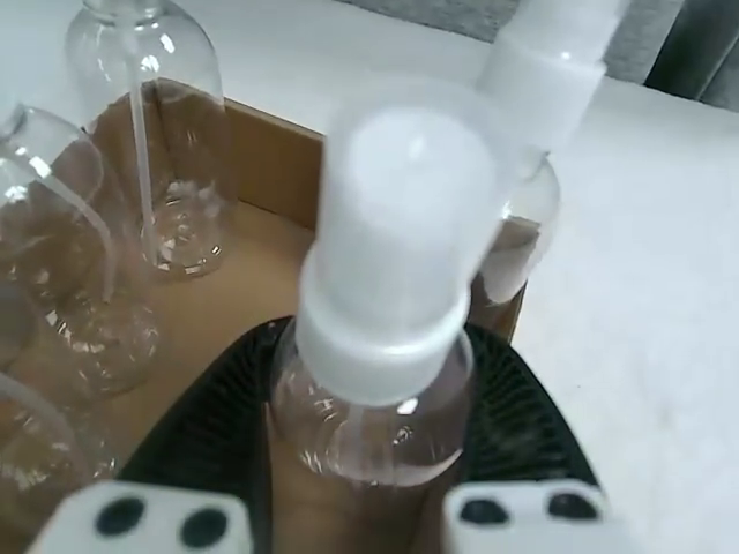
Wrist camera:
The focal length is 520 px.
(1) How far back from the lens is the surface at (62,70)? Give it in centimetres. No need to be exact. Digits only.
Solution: 28
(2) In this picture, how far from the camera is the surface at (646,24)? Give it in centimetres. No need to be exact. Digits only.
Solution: 32
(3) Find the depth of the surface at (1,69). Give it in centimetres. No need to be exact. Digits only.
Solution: 28
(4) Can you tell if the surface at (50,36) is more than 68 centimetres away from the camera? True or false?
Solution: False.
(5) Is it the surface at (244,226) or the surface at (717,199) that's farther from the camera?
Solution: surface at (717,199)
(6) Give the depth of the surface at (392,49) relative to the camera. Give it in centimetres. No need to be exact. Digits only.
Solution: 34
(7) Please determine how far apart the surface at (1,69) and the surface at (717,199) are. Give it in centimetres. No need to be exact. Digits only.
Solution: 40
